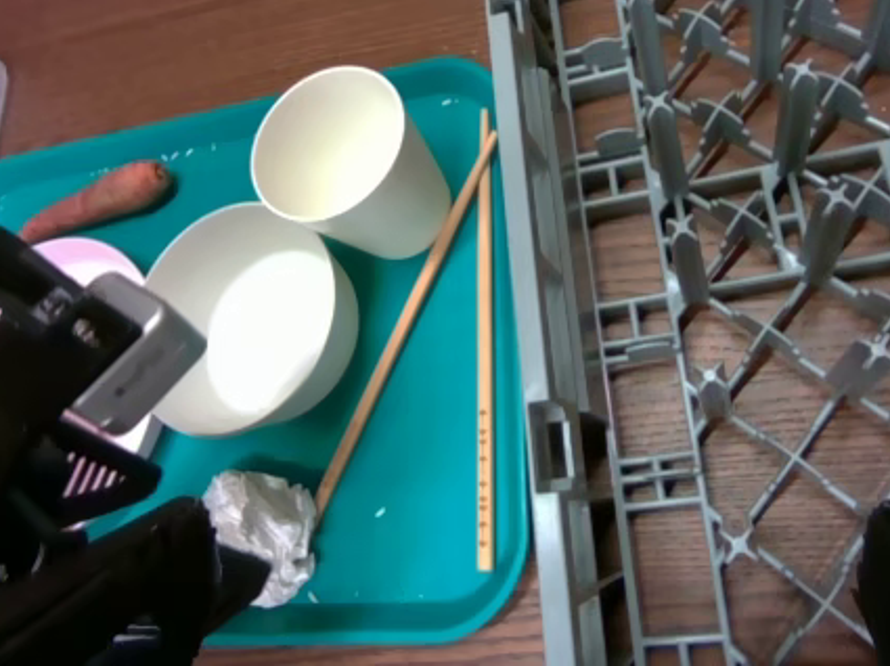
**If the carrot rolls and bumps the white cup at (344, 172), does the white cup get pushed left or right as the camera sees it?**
Right.

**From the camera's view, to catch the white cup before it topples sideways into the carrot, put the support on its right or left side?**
Left.

